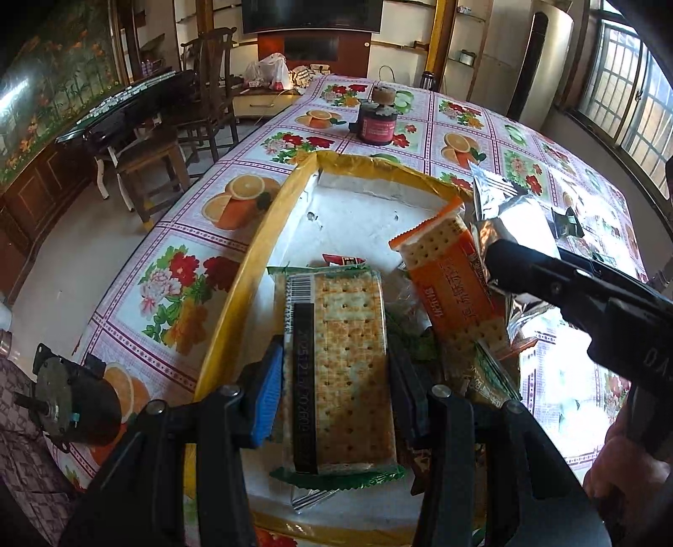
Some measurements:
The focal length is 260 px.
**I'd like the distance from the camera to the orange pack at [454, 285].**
159 mm

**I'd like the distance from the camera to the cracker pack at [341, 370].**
99 mm

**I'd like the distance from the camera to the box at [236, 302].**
142 mm

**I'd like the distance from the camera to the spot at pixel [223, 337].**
130 mm

